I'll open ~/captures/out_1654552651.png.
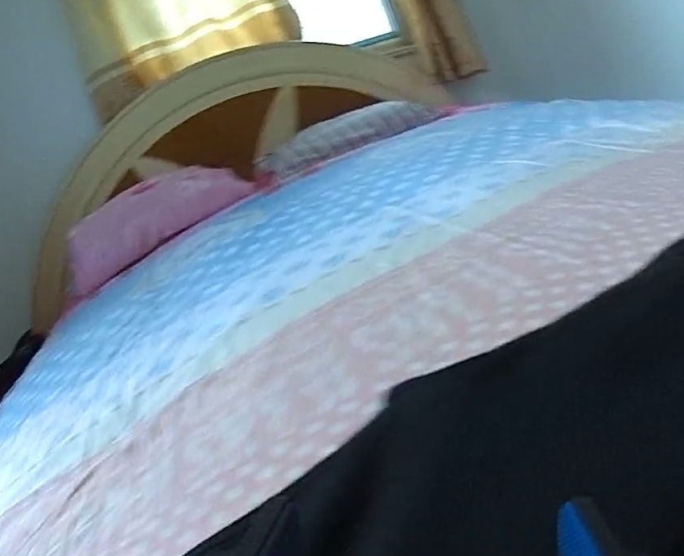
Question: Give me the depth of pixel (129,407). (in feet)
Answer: 1.5

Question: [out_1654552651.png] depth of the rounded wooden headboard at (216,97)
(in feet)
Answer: 5.7

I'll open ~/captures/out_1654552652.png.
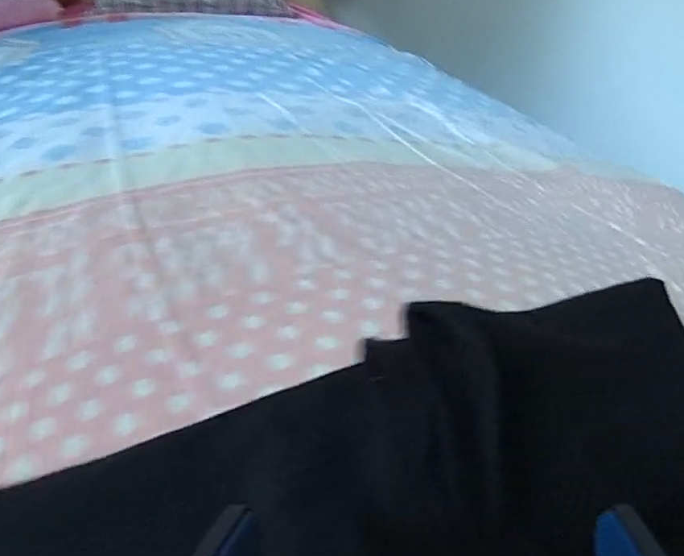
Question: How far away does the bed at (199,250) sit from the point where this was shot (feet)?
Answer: 0.9

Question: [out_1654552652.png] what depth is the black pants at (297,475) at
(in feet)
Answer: 0.5

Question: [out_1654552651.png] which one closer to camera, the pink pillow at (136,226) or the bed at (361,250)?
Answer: bed

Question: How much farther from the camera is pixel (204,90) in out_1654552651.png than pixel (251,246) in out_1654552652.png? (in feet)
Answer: 4.7

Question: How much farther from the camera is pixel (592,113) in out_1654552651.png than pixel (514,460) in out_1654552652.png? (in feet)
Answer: 2.4

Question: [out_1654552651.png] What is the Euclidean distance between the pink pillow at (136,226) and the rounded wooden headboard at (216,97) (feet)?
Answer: 2.2

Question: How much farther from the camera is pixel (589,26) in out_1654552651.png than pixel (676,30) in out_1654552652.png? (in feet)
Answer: 2.1

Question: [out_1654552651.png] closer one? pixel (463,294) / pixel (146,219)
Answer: pixel (463,294)

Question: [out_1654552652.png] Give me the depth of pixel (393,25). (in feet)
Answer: 6.5

